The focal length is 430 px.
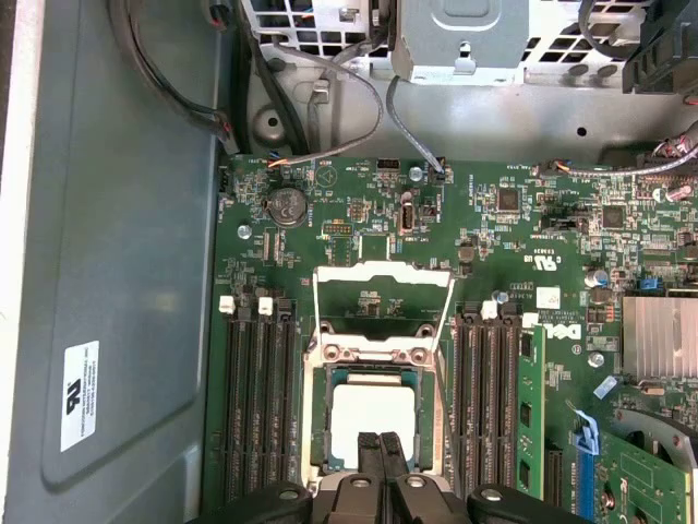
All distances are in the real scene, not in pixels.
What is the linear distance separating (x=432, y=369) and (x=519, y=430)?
5.4 centimetres

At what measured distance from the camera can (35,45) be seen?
0.097 m

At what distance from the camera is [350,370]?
9.04 inches

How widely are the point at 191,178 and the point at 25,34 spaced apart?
117 mm

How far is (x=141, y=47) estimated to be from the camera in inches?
5.74

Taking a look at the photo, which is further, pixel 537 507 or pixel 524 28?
pixel 524 28

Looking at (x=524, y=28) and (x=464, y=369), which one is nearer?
(x=524, y=28)

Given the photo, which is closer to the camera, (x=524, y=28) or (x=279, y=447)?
(x=524, y=28)

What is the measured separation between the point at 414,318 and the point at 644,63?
15.7cm

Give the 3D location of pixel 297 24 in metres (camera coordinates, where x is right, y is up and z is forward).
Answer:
(-0.027, 0.127, 0.225)

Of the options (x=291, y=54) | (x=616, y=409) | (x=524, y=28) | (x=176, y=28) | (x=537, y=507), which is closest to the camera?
(x=537, y=507)

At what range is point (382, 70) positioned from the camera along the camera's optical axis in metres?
0.263

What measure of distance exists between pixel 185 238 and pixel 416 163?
0.424 feet

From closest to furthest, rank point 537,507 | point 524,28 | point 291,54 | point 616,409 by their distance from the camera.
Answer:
point 537,507 < point 524,28 < point 616,409 < point 291,54

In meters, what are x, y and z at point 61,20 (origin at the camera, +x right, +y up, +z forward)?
(-0.078, 0.067, 0.116)

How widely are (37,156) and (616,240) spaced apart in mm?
262

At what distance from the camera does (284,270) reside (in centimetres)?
24.0

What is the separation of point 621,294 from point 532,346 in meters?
0.069

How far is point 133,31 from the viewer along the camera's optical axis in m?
0.141

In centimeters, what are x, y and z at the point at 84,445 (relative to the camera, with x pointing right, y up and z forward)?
(-8.3, -5.6, 13.3)

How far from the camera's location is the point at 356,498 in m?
0.097

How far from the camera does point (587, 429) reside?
218 millimetres

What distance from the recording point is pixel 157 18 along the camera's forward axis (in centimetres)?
16.8
